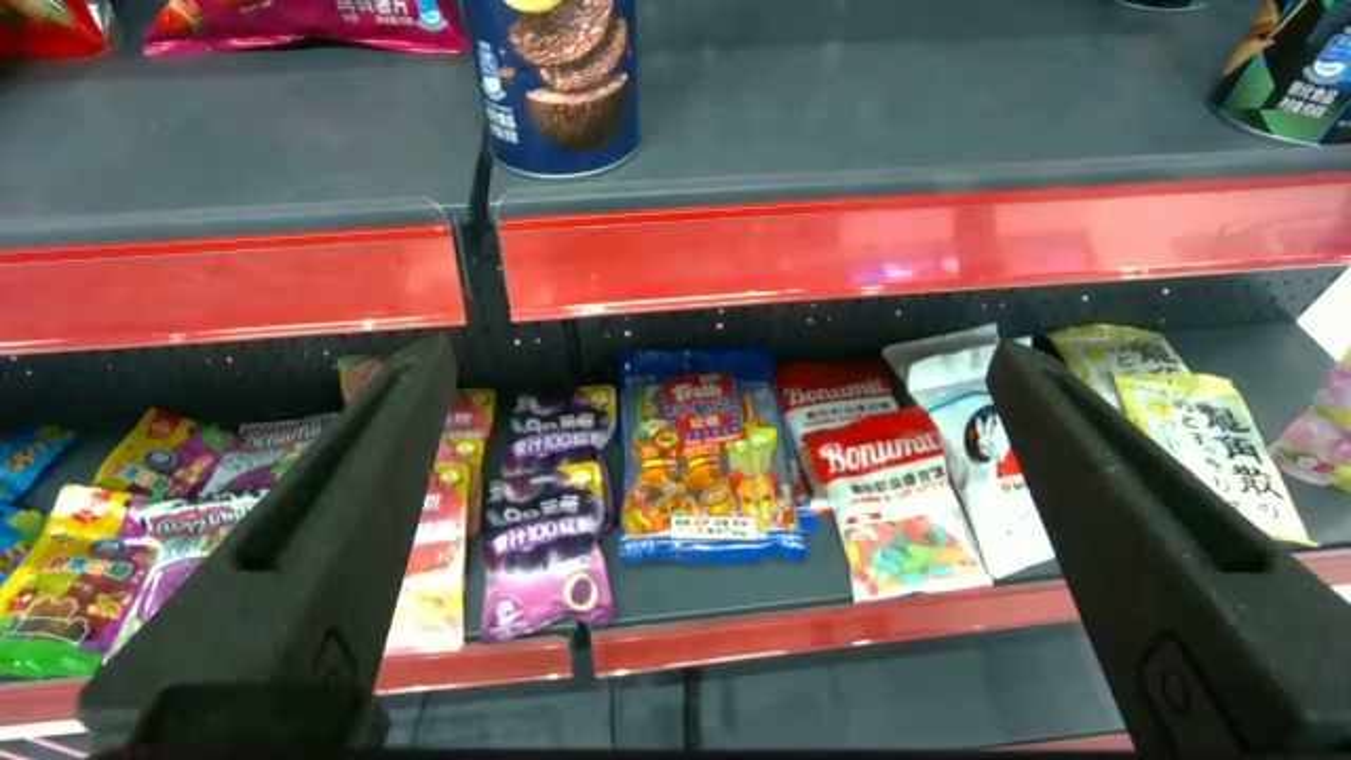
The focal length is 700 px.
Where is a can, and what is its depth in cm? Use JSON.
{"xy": [552, 43], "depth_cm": 24.5}
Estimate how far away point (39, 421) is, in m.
0.777
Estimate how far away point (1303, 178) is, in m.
0.288
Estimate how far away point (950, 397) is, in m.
0.679
